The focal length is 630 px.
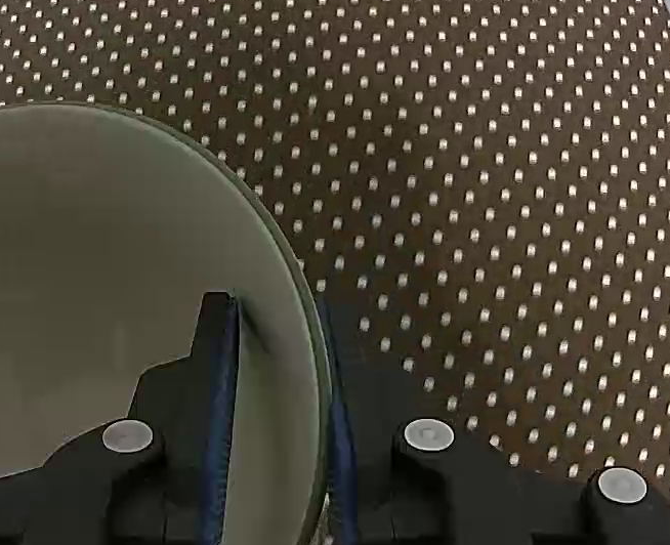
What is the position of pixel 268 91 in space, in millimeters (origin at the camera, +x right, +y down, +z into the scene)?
(-30, -82, 277)

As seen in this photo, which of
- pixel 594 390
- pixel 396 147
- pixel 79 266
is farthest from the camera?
pixel 396 147

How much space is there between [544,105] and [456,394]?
0.139 meters

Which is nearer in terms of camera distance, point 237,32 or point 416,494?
point 416,494

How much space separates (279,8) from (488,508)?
0.273 metres

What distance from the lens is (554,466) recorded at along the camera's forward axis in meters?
0.234

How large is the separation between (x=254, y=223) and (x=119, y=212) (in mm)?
39

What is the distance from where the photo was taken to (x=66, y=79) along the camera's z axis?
277 mm

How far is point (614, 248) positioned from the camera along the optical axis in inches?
10.17

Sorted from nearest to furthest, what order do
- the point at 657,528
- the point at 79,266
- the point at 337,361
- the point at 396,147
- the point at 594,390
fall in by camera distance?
the point at 657,528
the point at 337,361
the point at 79,266
the point at 594,390
the point at 396,147

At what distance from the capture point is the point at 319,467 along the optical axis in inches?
3.60

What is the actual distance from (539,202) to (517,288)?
0.131 ft

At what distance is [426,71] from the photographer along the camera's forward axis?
11.07 inches

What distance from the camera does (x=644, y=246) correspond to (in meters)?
0.259

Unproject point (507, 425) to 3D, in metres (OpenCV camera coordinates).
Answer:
(0.068, 0.062, 0.238)

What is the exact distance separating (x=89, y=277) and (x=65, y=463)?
0.075 metres

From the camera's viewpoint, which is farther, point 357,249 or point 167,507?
point 357,249

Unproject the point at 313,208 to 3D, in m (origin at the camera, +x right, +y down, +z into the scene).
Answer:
(-0.009, -0.026, 0.262)

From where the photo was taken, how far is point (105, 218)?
0.431ft

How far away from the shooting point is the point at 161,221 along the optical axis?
0.125 m

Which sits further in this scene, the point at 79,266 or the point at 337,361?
the point at 79,266

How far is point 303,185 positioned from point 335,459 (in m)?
0.188

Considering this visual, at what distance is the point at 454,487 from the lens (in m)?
0.075
